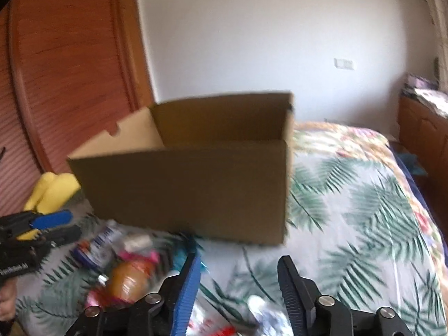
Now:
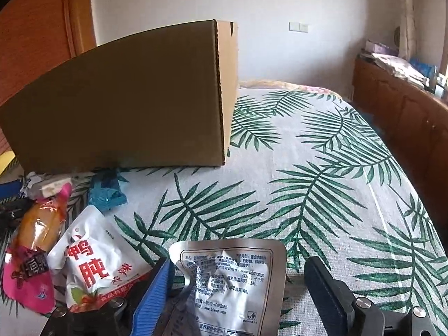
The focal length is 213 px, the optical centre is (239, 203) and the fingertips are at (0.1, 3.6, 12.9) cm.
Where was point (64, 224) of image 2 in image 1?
[150, 281]
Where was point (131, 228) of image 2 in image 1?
[211, 293]
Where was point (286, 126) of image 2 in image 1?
[335, 204]
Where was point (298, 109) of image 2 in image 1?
[346, 182]
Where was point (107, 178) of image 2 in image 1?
[188, 247]
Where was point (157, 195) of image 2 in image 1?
[230, 266]
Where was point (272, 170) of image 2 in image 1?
[320, 251]
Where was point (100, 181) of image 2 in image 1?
[182, 249]
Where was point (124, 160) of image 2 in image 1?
[198, 228]
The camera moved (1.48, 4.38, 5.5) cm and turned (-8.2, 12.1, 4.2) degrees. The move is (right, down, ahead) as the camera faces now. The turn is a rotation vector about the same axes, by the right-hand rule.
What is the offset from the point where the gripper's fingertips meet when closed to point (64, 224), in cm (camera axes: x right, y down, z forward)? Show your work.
Same point in image 1: (150, 281)
Lens distortion: too large to triangulate
Depth ≈ 14.1 cm
Right of the camera ≈ -15.5 cm
Down from the camera ≈ 1.8 cm
From the fingertips = (right, down, depth) − fingertips = (-15.5, 1.8, 14.1) − (0.1, 3.6, 12.9) = (-15.6, -1.8, 1.2) cm
Between the fingers? no
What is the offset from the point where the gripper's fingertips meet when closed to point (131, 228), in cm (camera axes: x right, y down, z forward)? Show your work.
Same point in image 1: (211, 293)
Lens distortion: too large to triangulate
Depth ≈ 14.0 cm
Right of the camera ≈ -7.8 cm
Down from the camera ≈ 1.8 cm
From the fingertips = (right, down, depth) − fingertips = (-7.8, 1.8, 14.0) − (0.1, 3.6, 12.9) = (-7.9, -1.8, 1.1) cm
Between the fingers? no
